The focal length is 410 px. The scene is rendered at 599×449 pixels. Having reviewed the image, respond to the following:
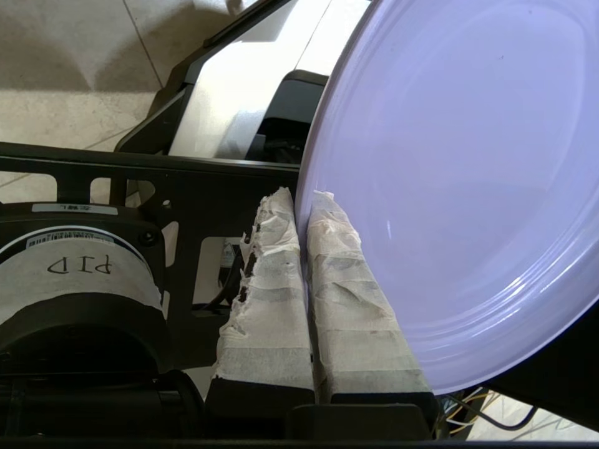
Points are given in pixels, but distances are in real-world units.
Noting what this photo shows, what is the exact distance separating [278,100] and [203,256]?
0.830 ft

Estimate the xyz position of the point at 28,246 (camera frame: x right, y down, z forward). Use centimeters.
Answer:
(-13.1, 1.0, 18.3)

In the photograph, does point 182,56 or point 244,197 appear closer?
point 244,197

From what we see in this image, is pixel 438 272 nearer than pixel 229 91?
Yes

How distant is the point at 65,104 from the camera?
0.567 metres

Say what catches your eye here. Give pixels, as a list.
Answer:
- plate [483, 188]

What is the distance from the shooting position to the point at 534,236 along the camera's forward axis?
8.35 inches

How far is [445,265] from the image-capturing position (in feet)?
0.653

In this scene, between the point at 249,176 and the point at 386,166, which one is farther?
the point at 249,176

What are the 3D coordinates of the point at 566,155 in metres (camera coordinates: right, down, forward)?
(0.126, -0.033, 0.202)

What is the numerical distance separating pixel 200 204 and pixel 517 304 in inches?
7.12

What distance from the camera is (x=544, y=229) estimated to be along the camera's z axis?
21.2 centimetres

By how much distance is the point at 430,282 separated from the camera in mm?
198

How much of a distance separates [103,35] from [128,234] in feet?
1.556

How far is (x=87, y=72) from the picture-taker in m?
0.564

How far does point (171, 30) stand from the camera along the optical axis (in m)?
0.595

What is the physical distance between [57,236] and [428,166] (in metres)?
0.176

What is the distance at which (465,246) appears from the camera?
200 millimetres
